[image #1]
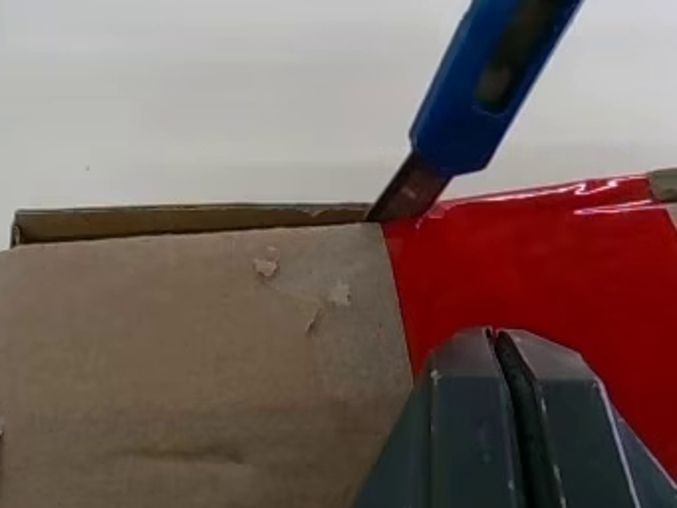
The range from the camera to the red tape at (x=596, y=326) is 4.3 inches.
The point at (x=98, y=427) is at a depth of 3.9 inches.
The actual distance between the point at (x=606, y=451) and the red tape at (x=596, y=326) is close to 1.9 inches.
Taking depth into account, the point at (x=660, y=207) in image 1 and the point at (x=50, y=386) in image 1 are 3.7 inches apart.
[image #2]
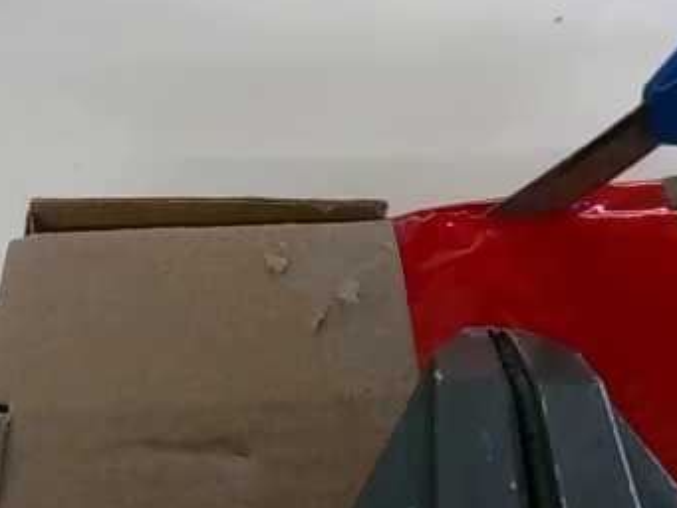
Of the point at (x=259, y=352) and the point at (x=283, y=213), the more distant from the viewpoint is the point at (x=283, y=213).
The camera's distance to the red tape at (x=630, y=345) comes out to 4.2 inches.
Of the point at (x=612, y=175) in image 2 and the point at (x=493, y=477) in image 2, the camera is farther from the point at (x=612, y=175) in image 2.
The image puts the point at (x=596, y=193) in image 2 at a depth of 5.0 inches.
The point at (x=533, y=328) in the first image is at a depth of 4.3 inches.
